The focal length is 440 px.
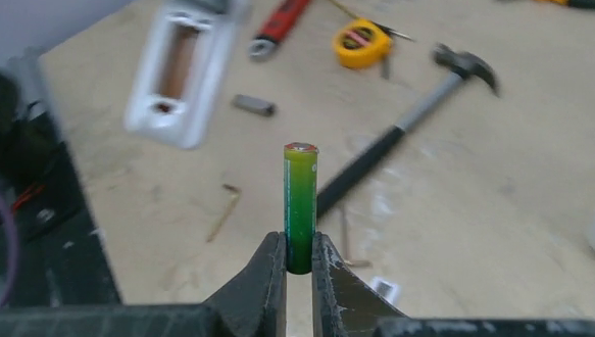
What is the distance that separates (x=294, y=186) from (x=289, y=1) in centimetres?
50.5

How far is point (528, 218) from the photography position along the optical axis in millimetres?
352

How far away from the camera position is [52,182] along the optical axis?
1.725ft

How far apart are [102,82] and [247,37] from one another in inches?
8.47

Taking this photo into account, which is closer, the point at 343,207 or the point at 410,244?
the point at 410,244

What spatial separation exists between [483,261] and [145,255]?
1.005ft

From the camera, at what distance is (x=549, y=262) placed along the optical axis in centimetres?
32.8

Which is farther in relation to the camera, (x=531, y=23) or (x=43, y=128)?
(x=43, y=128)

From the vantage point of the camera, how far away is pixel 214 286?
0.394 metres

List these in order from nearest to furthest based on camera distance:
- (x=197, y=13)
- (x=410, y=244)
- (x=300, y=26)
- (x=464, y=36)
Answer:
(x=197, y=13), (x=410, y=244), (x=464, y=36), (x=300, y=26)

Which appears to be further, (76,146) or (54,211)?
(76,146)

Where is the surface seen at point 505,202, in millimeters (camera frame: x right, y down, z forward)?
(174, 28, 365)

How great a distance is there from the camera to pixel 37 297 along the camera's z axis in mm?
440

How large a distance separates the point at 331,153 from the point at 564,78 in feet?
0.777

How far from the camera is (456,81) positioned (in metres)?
0.439

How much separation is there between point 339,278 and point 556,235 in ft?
1.011

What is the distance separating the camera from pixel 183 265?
16.39 inches

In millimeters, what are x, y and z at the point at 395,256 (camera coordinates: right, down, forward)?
(81, 73, 365)

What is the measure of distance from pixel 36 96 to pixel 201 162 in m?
0.336

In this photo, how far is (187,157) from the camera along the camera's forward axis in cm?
49.4

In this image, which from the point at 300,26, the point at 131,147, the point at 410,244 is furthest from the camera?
the point at 300,26

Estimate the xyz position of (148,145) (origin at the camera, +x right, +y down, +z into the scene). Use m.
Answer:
(-0.174, -0.027, 0.522)

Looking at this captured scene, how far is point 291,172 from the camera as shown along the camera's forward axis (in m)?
0.134
